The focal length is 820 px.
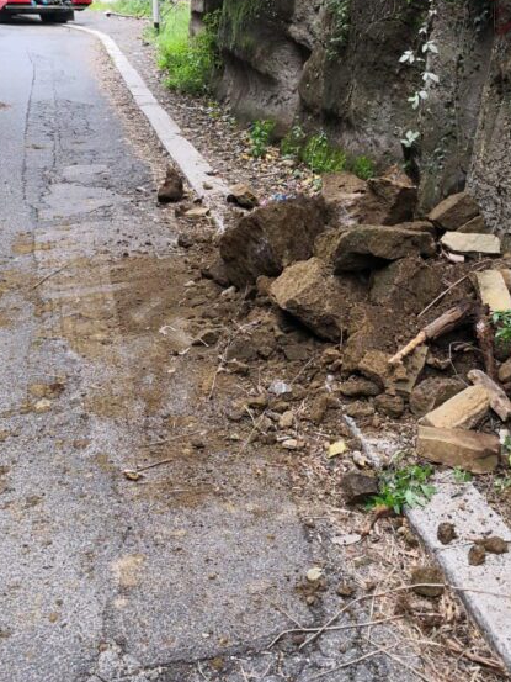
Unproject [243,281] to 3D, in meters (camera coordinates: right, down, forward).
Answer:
(-0.07, -0.38, 5.23)

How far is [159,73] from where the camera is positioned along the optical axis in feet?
50.2

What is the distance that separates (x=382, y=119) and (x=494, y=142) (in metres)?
2.08

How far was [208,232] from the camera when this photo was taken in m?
6.73

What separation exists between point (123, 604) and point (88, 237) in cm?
421

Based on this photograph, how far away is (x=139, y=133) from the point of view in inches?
415

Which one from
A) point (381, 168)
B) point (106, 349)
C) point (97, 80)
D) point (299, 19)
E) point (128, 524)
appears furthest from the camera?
point (97, 80)

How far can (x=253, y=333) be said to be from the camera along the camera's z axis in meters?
4.69

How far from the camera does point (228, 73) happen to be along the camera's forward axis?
1171 cm

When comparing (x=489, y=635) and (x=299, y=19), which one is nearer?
(x=489, y=635)

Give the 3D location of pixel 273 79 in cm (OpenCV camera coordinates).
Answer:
(22, -315, 968)

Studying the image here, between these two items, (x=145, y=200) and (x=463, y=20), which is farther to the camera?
(x=145, y=200)

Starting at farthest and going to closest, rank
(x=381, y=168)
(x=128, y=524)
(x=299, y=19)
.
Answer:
1. (x=299, y=19)
2. (x=381, y=168)
3. (x=128, y=524)

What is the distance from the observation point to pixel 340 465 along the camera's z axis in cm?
375

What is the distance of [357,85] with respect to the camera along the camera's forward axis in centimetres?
726

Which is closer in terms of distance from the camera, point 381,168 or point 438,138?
point 438,138

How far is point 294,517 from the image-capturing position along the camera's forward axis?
342 cm

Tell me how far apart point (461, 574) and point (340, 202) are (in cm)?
304

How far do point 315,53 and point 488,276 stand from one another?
15.4 feet

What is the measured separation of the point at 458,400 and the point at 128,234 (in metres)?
3.75

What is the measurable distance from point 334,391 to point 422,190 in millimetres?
2357

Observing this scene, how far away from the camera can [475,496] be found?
3.37 metres

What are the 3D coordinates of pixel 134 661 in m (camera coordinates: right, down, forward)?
(-0.38, 1.01, 2.73)
